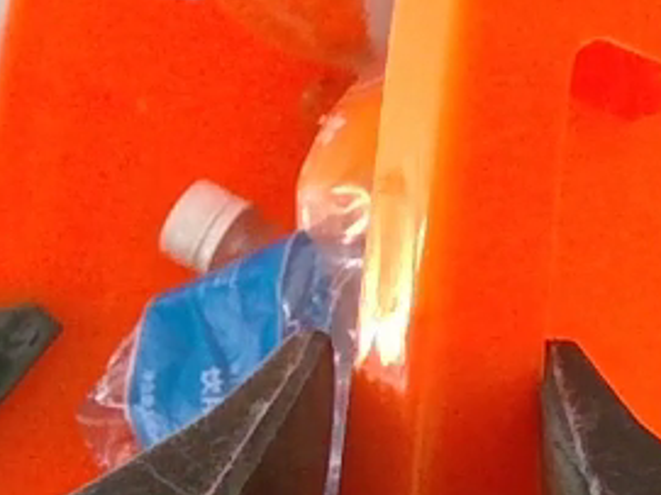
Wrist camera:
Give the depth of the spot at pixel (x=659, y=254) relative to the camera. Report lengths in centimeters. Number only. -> 16.2
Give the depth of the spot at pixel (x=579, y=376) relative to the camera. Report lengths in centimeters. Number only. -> 11.9
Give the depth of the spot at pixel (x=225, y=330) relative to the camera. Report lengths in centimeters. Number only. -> 29.4
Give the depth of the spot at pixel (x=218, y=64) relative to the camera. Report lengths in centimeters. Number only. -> 40.2
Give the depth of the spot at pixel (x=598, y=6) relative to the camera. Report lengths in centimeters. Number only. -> 15.0
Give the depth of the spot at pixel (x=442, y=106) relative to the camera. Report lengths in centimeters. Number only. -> 13.6
